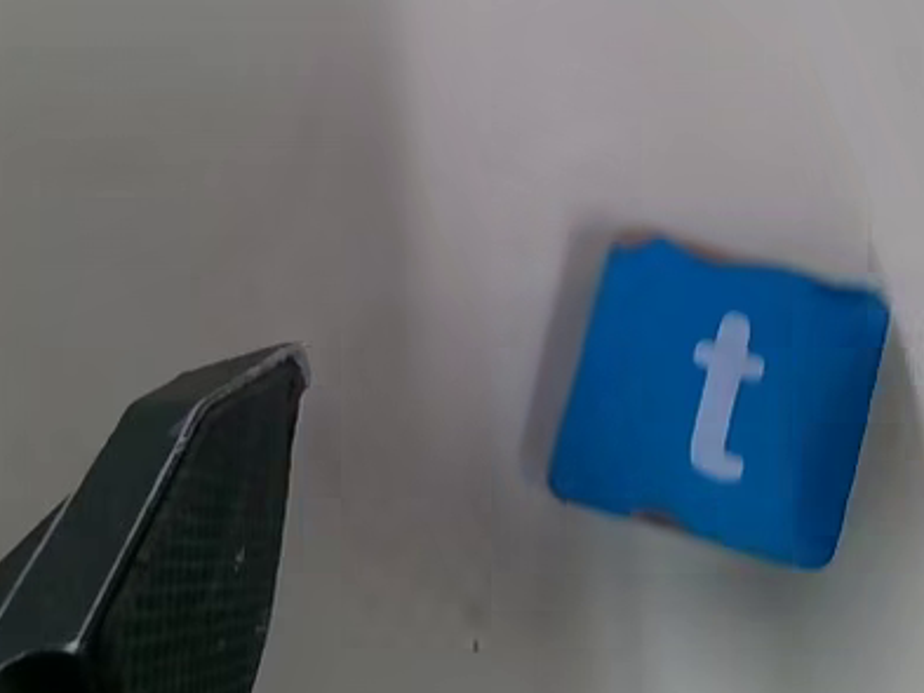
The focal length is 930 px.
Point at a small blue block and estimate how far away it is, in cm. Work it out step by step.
Position in the image: (730, 374)
Edge pixels: (579, 364), (861, 435)
Span in the image = sqrt((861 - 579)^2 + (435 - 364)^2) = 291 px
Actual span: about 3.2 cm
Depth = focal length * actual span / span in the image = 930 * 3.2 / 291 = 10.2 cm
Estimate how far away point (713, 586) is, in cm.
10.8
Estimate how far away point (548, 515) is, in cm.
10.9
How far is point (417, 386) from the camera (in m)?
0.113
